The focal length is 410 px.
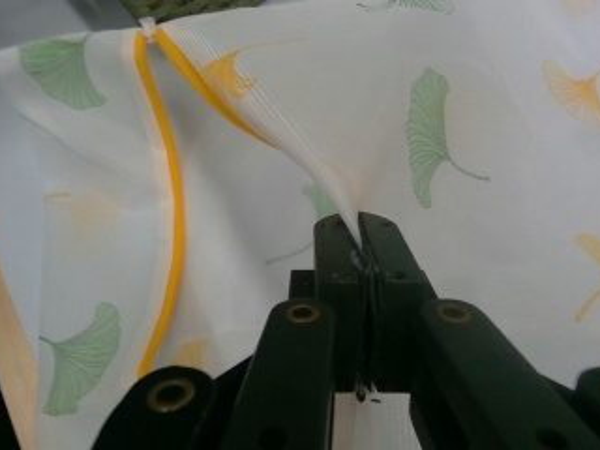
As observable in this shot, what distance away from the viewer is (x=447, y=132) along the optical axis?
0.765 ft

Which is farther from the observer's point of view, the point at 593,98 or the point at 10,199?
the point at 10,199

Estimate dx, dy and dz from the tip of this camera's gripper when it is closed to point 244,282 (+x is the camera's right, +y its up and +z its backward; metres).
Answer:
(-0.043, -0.024, -0.104)

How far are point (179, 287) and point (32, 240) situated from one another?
0.103 metres

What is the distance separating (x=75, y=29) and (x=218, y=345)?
26.3cm

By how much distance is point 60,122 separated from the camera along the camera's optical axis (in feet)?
0.779

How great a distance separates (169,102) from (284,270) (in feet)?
0.404

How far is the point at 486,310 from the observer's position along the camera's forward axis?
0.196 m

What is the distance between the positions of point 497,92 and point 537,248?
0.098 m

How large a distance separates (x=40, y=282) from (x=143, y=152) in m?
0.095

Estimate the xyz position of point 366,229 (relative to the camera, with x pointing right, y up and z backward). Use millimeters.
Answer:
(19, -1, -114)

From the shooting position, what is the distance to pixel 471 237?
21.1cm

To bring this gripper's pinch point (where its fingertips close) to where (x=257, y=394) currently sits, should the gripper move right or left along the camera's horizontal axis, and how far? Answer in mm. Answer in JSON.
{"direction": "left", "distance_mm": 20}

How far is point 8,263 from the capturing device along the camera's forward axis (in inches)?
9.72

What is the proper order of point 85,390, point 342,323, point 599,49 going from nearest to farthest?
point 342,323
point 85,390
point 599,49

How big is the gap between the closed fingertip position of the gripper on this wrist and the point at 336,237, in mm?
6

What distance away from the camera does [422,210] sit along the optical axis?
21.9 centimetres

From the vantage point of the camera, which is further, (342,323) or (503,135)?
(503,135)

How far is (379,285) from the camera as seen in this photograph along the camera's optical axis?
0.275ft

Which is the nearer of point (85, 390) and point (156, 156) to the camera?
point (85, 390)

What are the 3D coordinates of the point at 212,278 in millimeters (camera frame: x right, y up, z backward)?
(-46, -28, -219)

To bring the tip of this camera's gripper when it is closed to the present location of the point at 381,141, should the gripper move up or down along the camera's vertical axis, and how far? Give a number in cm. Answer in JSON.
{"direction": "up", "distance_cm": 5.4}

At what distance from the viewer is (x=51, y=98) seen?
0.761ft

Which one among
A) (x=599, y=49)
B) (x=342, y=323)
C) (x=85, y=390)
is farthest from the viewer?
(x=599, y=49)

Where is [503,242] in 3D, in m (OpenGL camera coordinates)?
(0.106, -0.009, -0.207)

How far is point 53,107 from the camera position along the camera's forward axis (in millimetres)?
234

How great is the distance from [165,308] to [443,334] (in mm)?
177
